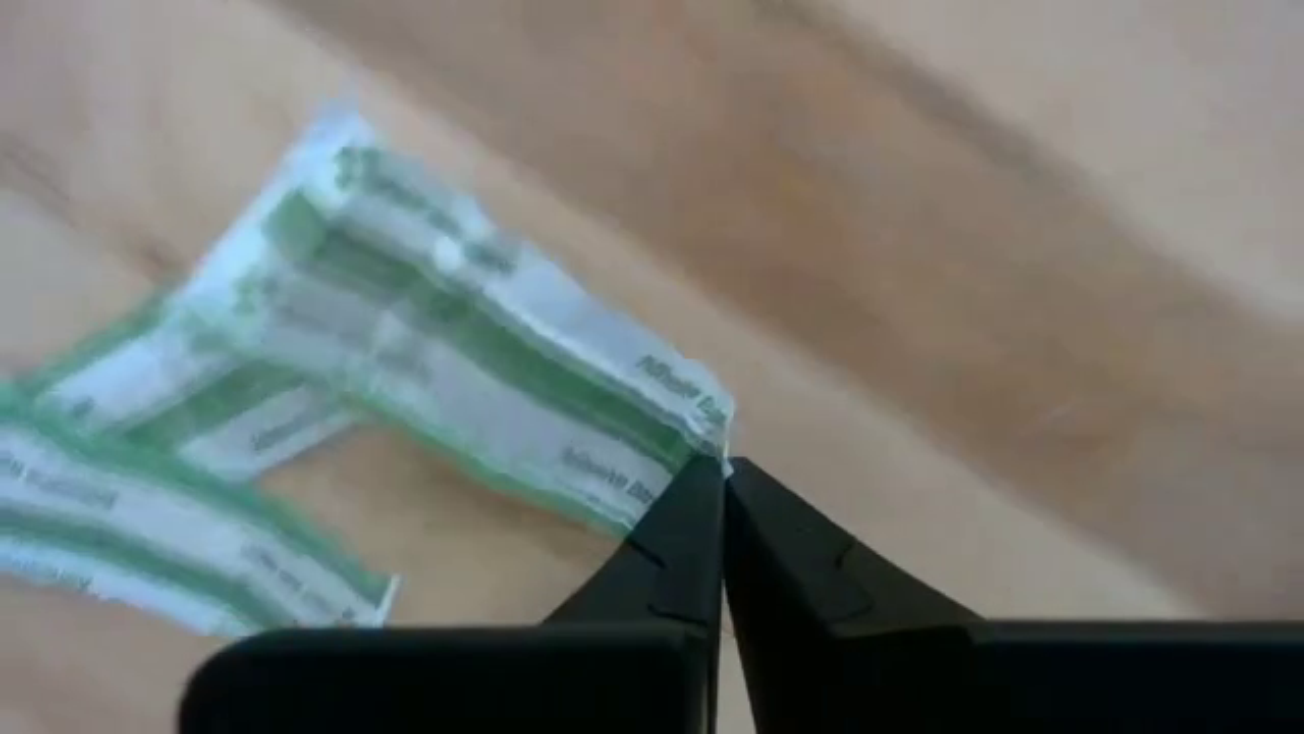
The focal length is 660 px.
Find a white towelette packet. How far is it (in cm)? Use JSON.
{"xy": [151, 386], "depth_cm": 11.6}
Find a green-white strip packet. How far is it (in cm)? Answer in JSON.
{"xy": [363, 284], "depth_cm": 10.9}
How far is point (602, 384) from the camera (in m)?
0.111
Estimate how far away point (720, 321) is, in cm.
10.9
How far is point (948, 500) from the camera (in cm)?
11.3
